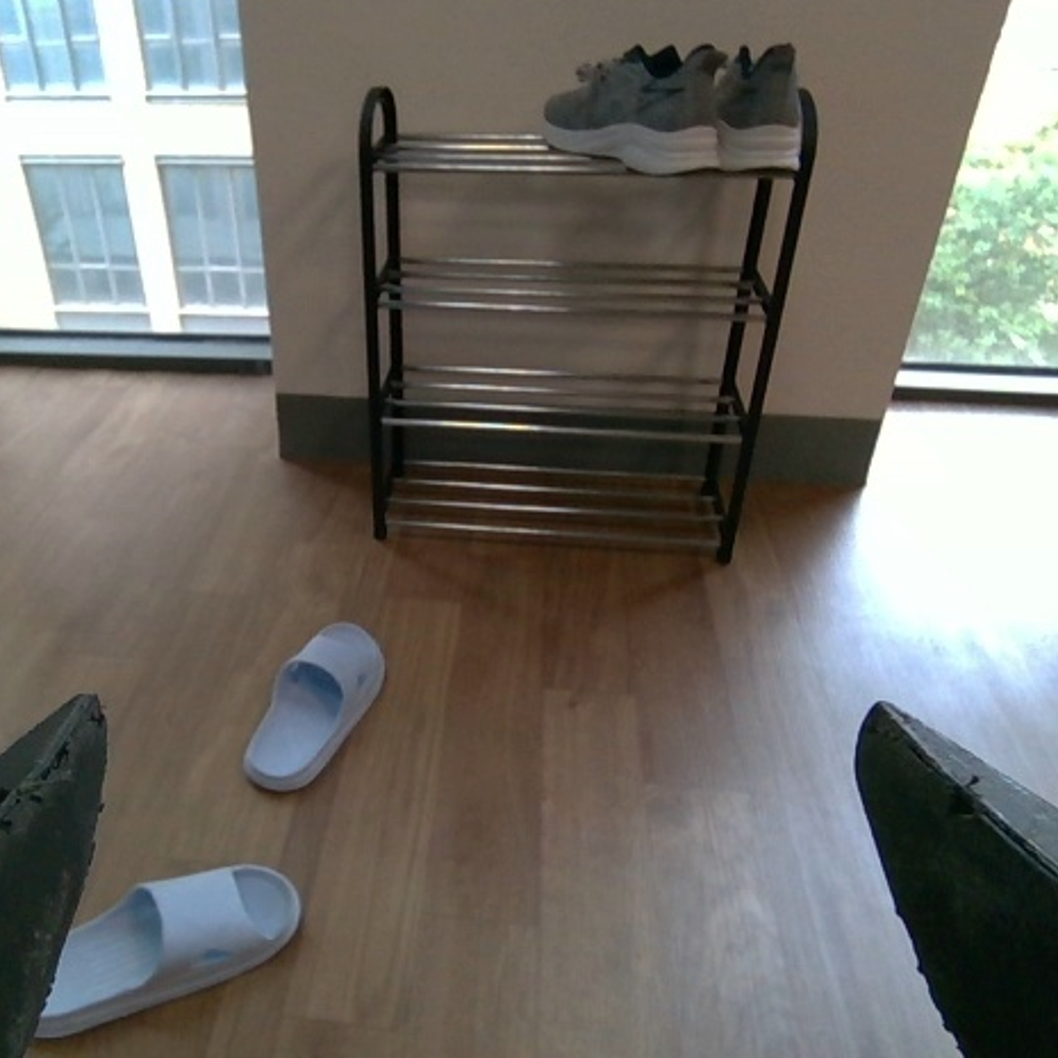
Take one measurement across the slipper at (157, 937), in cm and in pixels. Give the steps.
Real span ≈ 8.6 cm
Endpoints: (139, 885), (177, 995)
Apparent span = √((177 - 139)² + (995 - 885)²) = 116 px
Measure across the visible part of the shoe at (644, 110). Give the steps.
Real span ≈ 18.5 cm
Endpoints: (544, 110), (713, 110)
Apparent span = 713 - 544 = 169 px
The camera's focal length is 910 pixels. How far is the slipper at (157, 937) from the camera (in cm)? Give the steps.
Distance = focal length × real span / apparent span = 910 × 8.6 / 116 = 67.5 cm
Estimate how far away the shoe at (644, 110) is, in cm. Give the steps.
Distance = focal length × real span / apparent span = 910 × 18.5 / 169 = 99.6 cm
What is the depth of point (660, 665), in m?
1.01
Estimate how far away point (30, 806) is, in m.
0.08
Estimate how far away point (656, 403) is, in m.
1.30
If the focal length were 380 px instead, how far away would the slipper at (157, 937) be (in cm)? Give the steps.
Distance = focal length × real span / apparent span = 380 × 8.6 / 116 = 28.2 cm
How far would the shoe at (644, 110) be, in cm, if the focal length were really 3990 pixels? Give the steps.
Distance = focal length × real span / apparent span = 3990 × 18.5 / 169 = 436.8 cm
